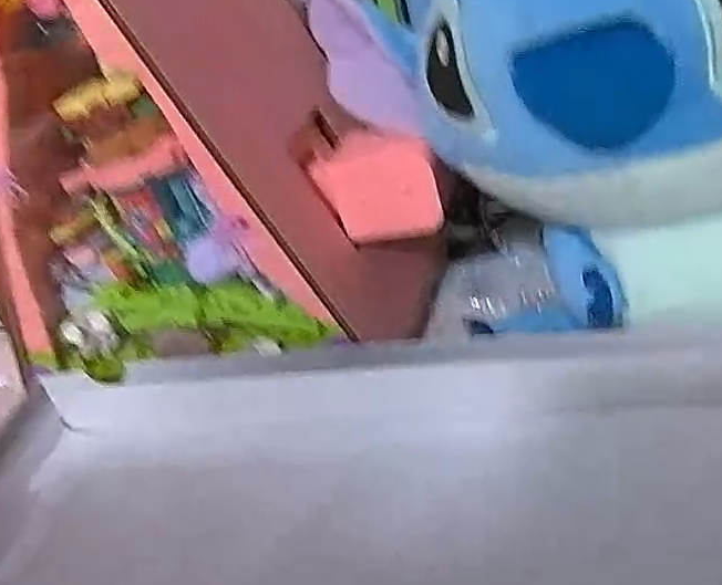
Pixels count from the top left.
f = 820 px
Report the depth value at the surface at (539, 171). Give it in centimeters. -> 24.5 cm.
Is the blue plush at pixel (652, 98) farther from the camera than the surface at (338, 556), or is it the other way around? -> The surface at (338, 556).
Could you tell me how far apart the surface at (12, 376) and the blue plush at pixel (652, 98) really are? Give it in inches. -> 13.4 in.
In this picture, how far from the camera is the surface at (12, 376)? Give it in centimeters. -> 40.8 cm.
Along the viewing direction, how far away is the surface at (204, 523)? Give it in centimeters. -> 27.4 cm.
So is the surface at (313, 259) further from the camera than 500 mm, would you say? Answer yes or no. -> No.
